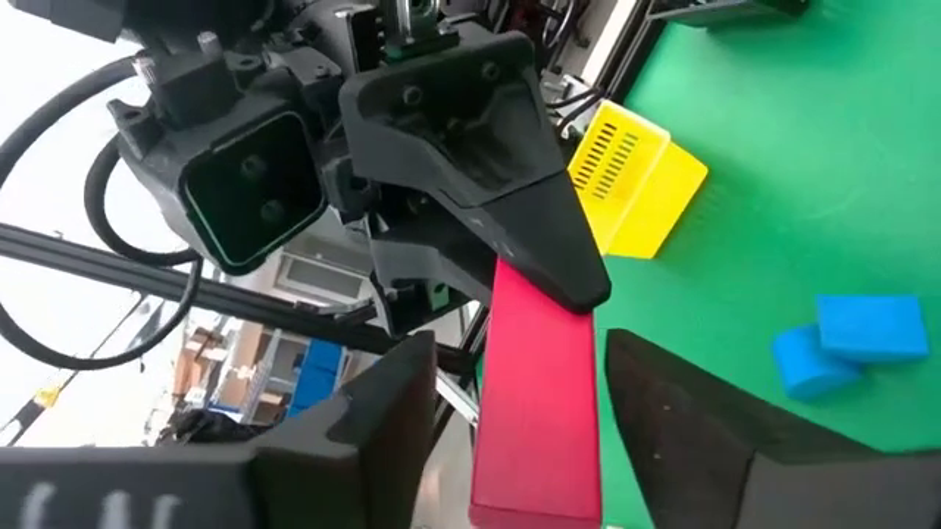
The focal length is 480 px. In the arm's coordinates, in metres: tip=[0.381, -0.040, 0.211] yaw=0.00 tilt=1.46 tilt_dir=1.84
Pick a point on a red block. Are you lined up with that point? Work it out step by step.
Red block: pixel (537, 465)
Spot straight below the gripper: (526, 351)
Error right in the picture ≈ -0.006 m, ignoring height (the point only appears right of the landing spot because of the viewpoint)
Error up in the picture ≈ -0.025 m
Picture right, in the arm's axes = (cos(yaw), sin(yaw)) = (cos(0.00), sin(0.00)) = (1.000, 0.000)
Picture up, in the arm's axes = (-sin(yaw), cos(yaw)) = (0.000, 1.000)
Move = error right × picture right + error up × picture up = -0.006 × (1.000, 0.000) + (-0.025) × (0.000, 1.000) = (-0.006, -0.025) m
Goal = tip + move = (0.381, -0.040) + (-0.006, -0.025) = (0.375, -0.065) m
Length of the move = √((-0.006)² + (-0.025)²) = 0.026 m
Lined up (within 0.02 m)? 0.026 ≥ 0.02, so no
